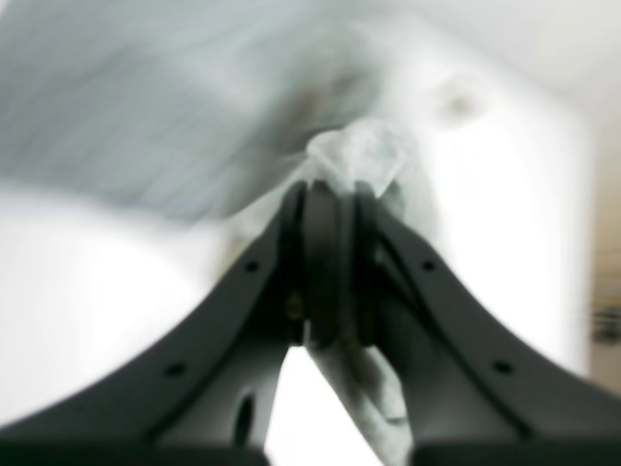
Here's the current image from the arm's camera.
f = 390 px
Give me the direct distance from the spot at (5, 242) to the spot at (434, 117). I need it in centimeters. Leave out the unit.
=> 40.8
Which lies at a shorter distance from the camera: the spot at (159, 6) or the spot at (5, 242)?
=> spot at (5, 242)
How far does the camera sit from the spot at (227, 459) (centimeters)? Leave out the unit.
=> 3.9
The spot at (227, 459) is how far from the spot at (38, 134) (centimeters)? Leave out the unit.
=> 32.9
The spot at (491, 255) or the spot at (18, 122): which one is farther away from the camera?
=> spot at (491, 255)
